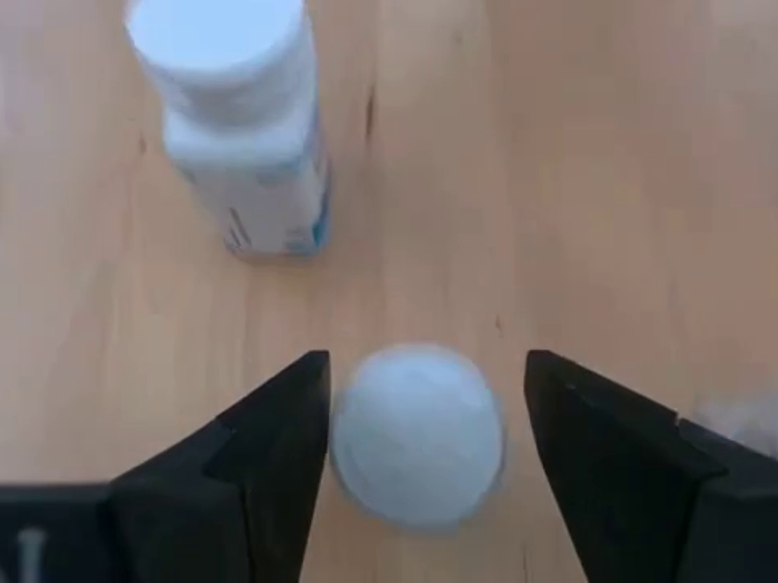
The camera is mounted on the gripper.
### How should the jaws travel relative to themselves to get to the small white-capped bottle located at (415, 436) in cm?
0.4 cm left, 0.2 cm down and 1.6 cm back.

